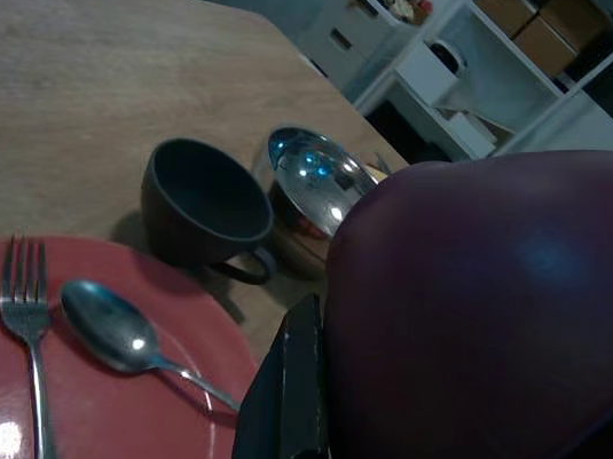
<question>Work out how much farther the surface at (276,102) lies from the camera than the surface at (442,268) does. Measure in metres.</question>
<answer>My estimate is 0.606 metres.</answer>
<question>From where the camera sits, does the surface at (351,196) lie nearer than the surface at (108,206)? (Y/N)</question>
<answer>N</answer>
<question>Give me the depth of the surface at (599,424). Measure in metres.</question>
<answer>The depth is 0.061 metres.</answer>
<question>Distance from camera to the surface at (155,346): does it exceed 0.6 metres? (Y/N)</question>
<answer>N</answer>
